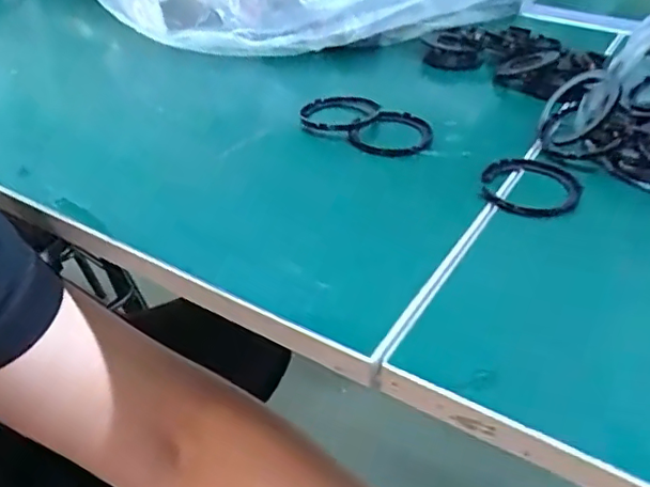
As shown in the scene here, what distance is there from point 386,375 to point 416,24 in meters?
0.375

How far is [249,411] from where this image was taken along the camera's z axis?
14.16 inches

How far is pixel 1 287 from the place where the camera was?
0.281 meters

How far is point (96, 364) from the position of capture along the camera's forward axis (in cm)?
30.4

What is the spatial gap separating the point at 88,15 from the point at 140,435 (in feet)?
1.477

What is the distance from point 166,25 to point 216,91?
63mm

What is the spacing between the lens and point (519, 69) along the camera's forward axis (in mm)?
468

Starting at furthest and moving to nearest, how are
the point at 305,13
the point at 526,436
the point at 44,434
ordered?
the point at 305,13, the point at 44,434, the point at 526,436

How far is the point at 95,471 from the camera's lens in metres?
0.340

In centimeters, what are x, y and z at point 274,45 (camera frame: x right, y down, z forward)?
(-3.9, -15.3, 48.3)

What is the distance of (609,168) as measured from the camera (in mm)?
352

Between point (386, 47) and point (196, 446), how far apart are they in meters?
0.348

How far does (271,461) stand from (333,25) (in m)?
0.326

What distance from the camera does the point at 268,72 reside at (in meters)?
0.501

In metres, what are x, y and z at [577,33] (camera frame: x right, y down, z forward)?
(0.242, -0.201, 0.597)

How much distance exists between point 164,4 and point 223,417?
13.21 inches

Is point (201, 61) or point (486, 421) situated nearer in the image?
point (486, 421)

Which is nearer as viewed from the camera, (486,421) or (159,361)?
(486,421)

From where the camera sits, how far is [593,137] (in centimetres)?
37.1

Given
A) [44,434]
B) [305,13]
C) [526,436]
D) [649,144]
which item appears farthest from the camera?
[305,13]

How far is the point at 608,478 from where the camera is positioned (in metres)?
0.201

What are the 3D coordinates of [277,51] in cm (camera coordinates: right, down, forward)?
(-3.7, -15.0, 48.6)
